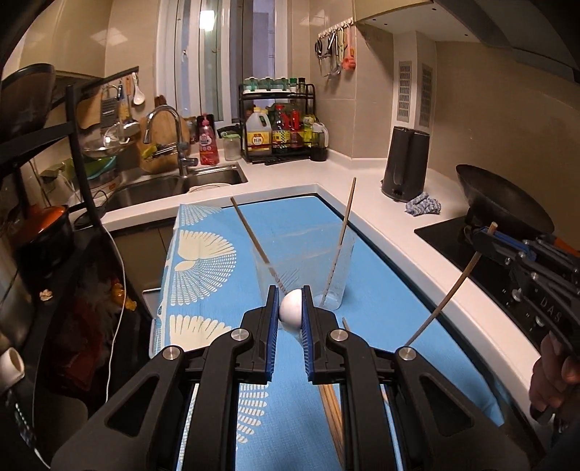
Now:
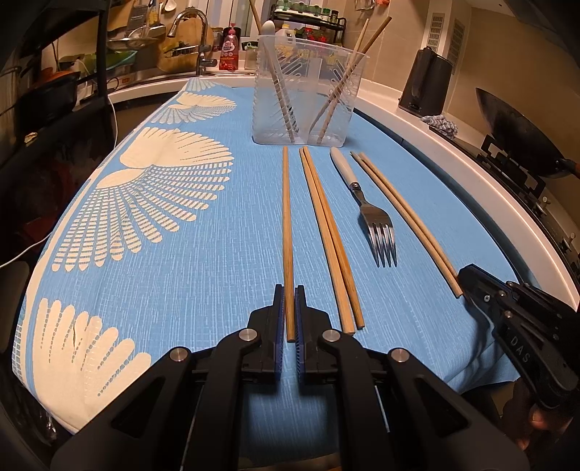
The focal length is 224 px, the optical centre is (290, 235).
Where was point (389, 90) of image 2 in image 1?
[369, 161]
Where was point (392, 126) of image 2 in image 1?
[380, 245]
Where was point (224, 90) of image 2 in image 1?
[217, 222]
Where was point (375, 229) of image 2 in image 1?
hidden
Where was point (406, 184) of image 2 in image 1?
[393, 335]
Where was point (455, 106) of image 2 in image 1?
[434, 159]
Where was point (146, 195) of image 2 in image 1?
hidden
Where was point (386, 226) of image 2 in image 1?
hidden
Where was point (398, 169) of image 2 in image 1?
[387, 316]
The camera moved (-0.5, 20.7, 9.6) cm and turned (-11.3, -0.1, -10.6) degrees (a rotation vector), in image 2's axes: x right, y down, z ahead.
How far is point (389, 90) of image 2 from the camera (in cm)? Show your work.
In image 1: (369, 161)
Lens distortion: too large to triangulate
Estimated depth ≈ 77.5 cm
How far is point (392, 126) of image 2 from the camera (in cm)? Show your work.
In image 1: (380, 245)
Lens distortion: too large to triangulate
Estimated depth ≈ 42.1 cm
